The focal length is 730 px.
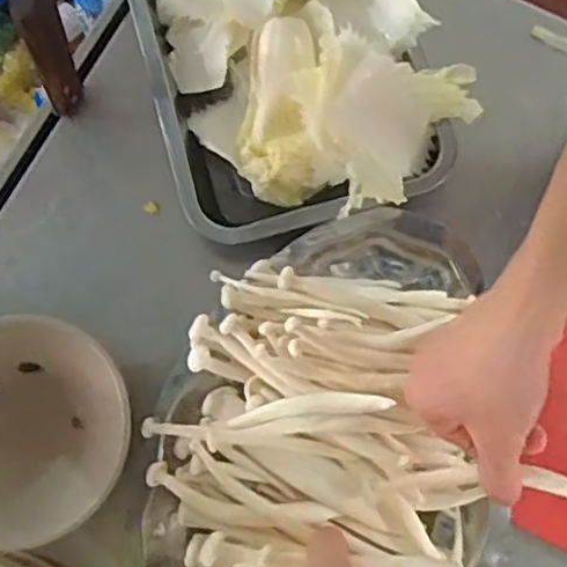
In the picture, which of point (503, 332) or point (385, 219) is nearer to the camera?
point (503, 332)

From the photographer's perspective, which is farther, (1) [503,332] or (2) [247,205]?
(2) [247,205]

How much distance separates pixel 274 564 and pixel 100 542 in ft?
0.504

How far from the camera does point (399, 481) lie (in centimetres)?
47.4

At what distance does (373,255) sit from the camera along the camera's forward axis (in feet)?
1.724

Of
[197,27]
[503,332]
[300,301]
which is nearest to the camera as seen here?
[503,332]

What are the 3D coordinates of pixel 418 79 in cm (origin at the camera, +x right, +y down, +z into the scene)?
(9.7, -14.8, 51.8)

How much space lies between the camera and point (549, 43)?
58.8cm

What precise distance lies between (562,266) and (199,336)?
0.240 meters

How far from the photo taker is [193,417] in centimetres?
51.2

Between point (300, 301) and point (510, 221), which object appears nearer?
point (300, 301)

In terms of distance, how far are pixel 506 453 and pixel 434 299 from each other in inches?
5.08

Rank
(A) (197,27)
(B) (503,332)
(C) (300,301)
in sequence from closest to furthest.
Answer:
(B) (503,332) < (C) (300,301) < (A) (197,27)

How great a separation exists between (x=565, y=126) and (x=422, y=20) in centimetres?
15.1

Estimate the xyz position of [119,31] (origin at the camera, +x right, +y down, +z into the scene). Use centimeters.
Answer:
(-13.9, -21.3, 59.9)

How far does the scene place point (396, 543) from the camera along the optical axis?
1.641ft

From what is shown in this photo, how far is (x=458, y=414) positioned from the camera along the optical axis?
412mm

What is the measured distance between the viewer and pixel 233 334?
493mm

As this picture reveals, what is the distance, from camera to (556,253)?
0.367 metres

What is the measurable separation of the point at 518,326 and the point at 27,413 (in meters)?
0.347

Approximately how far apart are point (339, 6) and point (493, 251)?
0.235m

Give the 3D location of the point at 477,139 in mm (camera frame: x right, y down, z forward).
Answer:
(158, -118, 590)

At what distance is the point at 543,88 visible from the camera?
584mm
